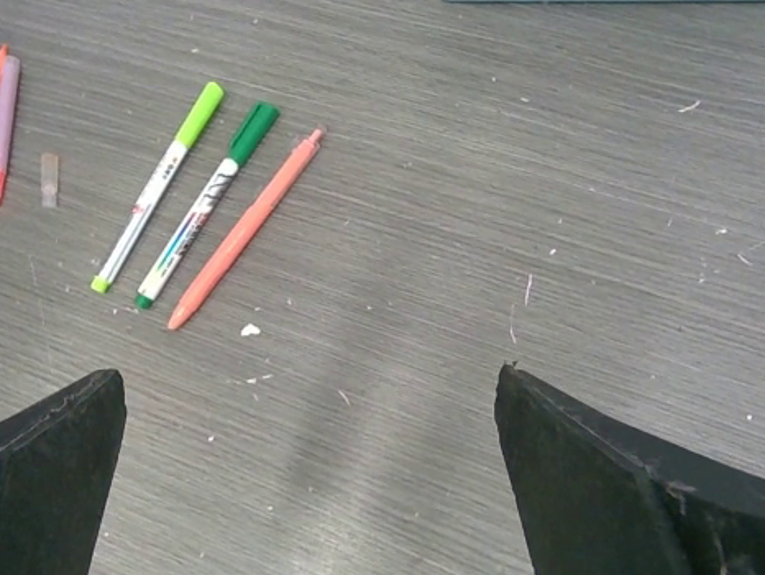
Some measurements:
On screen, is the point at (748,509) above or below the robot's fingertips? Below.
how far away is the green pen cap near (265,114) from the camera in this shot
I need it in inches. Roughly 14.9 inches.
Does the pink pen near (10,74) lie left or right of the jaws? Left.
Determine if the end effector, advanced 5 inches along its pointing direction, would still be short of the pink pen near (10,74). Yes.
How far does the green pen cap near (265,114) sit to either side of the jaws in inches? Left 1.0 inches.
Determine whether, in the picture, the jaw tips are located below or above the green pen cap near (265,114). Below.
